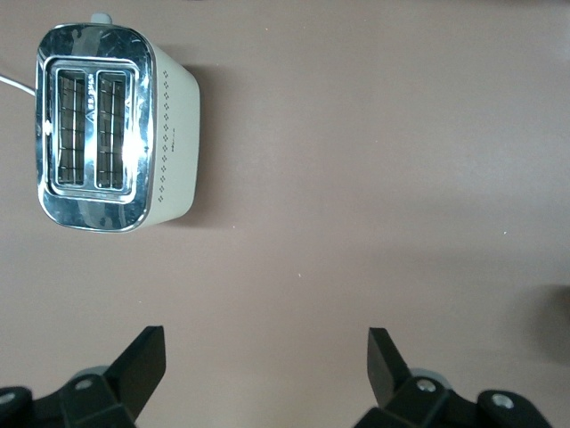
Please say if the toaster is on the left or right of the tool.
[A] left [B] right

A

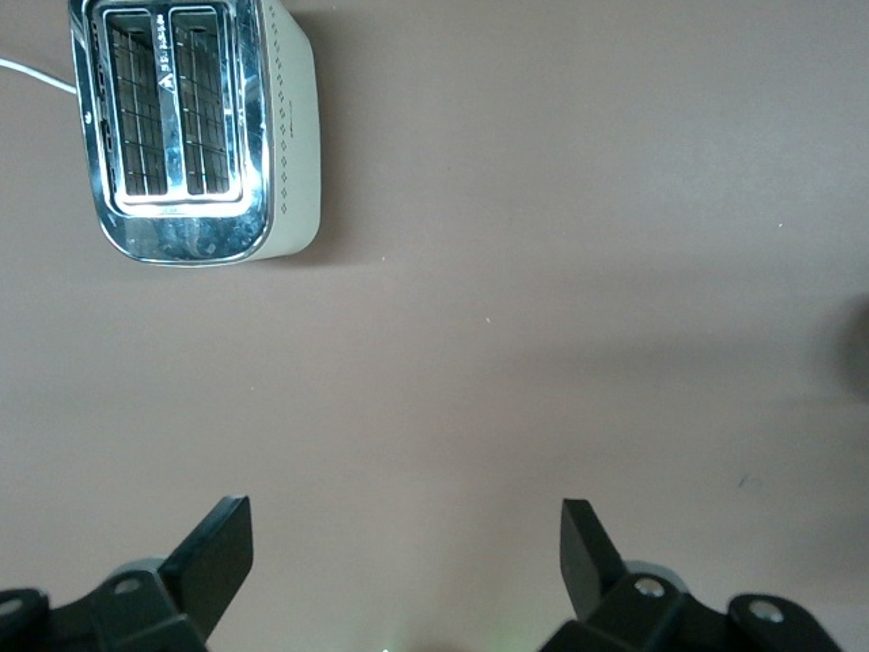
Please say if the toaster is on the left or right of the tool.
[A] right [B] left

B

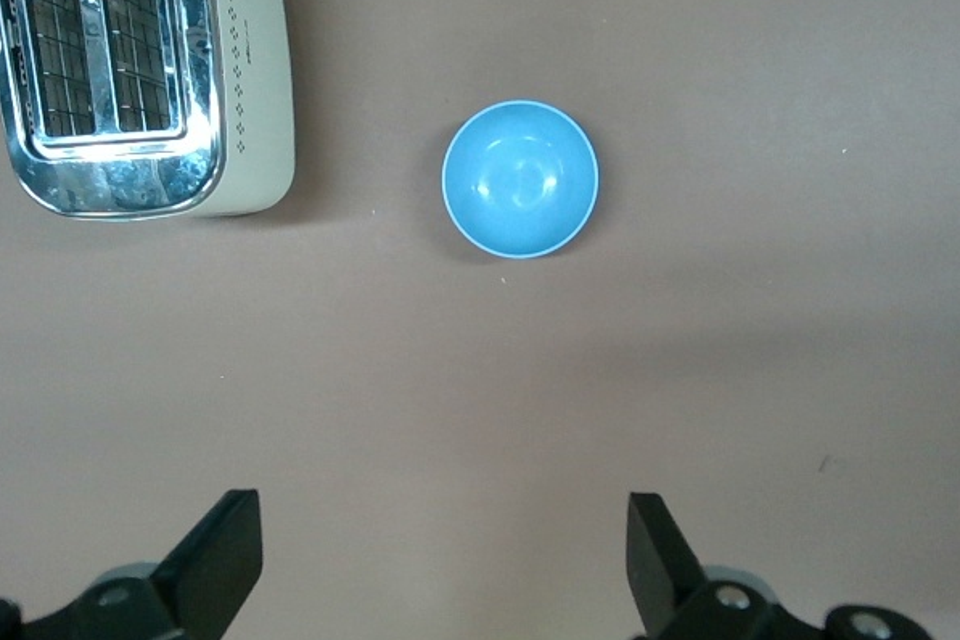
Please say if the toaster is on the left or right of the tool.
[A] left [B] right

A

